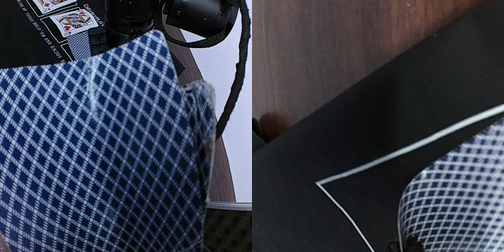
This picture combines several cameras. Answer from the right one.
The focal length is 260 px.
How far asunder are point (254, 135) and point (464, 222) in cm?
12.1

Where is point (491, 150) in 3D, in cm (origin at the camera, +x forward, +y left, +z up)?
(7.7, -3.6, -0.8)

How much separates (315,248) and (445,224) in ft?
0.303

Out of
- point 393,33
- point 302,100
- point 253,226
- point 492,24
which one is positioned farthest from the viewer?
point 253,226

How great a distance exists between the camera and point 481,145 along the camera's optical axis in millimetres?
78

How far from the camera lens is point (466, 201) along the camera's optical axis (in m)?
0.086

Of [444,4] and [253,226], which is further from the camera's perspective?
[253,226]

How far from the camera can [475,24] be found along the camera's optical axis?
66 millimetres

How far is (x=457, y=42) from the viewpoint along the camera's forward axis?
0.070 metres

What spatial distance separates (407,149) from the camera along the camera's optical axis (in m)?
0.093

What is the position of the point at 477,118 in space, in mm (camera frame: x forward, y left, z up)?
(77, -31, 2)

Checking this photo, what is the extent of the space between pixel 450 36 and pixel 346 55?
1.87 inches

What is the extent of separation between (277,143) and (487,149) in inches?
3.72

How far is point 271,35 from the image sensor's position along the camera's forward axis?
4.95 inches

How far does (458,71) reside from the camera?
0.074 meters

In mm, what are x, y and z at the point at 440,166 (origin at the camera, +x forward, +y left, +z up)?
(88, -21, -14)

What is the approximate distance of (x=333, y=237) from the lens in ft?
0.444

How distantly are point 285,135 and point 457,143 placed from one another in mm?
77

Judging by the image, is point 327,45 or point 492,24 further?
point 327,45

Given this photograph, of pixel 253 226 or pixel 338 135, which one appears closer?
pixel 338 135

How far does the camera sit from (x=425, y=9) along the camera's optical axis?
0.265 ft

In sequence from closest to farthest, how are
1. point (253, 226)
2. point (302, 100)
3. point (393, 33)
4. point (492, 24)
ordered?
point (492, 24) → point (393, 33) → point (302, 100) → point (253, 226)

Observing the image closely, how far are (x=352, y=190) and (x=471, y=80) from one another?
71mm
